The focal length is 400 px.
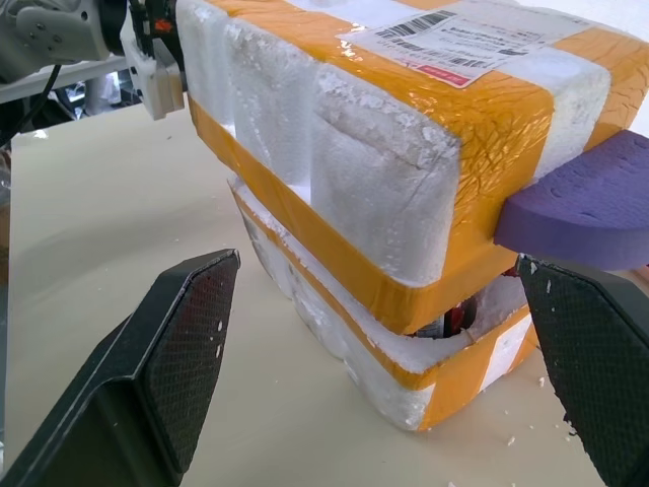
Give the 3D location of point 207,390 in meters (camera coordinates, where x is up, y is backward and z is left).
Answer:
(-0.029, -0.080, 0.022)

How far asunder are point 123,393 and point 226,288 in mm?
38

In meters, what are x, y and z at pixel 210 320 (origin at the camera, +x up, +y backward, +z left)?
(-0.016, -0.083, 0.022)

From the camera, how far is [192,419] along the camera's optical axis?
73 mm

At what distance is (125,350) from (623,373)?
81 millimetres

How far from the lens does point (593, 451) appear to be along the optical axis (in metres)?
0.072

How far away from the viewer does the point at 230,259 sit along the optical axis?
9.8 centimetres

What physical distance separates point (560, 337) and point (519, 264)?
2.5cm

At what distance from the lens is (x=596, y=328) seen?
0.072m

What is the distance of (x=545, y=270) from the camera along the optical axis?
0.091 meters

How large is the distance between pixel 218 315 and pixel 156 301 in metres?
0.018

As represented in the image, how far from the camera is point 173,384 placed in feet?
0.218

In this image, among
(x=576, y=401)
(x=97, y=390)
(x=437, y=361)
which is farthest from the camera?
(x=437, y=361)

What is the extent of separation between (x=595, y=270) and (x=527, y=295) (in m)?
0.020

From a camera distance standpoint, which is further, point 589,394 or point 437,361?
point 437,361

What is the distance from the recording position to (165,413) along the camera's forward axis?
64 mm

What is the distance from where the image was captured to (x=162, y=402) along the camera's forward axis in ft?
0.207

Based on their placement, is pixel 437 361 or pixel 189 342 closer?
pixel 189 342

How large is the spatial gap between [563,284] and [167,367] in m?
0.079

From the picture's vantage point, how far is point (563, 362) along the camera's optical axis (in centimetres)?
8.2

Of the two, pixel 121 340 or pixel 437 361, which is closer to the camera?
pixel 121 340

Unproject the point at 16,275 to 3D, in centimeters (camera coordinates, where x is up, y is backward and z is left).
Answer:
(-3.7, -44.8, 34.2)

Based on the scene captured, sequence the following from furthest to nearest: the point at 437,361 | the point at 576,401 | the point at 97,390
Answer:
the point at 437,361 > the point at 576,401 > the point at 97,390
